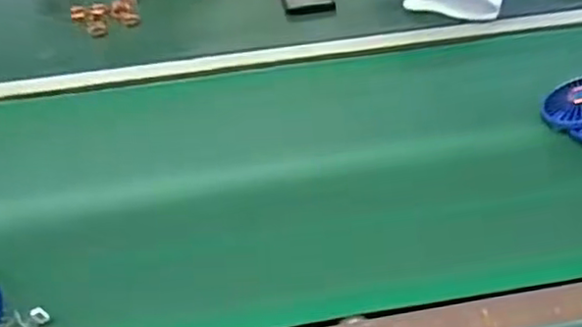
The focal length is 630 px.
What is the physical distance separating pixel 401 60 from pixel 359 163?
171 millimetres

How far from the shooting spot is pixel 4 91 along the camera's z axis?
2.838ft

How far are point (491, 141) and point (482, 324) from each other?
1.510 ft

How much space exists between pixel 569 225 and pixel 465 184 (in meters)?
0.163

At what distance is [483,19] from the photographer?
34.62 inches

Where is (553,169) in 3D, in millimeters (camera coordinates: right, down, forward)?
(377, 9, 882)

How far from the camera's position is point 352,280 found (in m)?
1.005

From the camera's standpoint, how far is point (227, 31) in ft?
3.115

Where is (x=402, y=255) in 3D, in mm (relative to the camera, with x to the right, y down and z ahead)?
(181, 148, 985)

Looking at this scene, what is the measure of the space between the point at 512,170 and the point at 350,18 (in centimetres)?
32.5

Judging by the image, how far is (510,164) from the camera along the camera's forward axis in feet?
3.013

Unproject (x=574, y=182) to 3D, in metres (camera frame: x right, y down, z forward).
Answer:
(0.401, 0.027, 0.864)

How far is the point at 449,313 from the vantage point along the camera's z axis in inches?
21.04

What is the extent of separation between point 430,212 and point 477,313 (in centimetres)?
44.6

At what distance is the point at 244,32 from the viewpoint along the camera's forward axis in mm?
944

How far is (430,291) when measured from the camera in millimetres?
969

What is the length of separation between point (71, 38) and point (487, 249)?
2.199ft

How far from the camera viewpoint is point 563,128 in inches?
27.81
